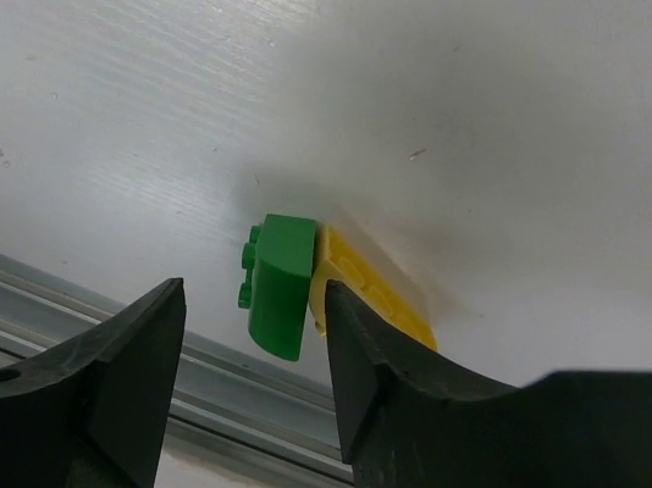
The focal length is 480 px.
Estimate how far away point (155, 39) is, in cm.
16.6
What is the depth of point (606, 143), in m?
0.16
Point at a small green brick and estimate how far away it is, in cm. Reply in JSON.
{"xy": [278, 251], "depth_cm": 15.7}
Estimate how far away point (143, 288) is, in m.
0.20
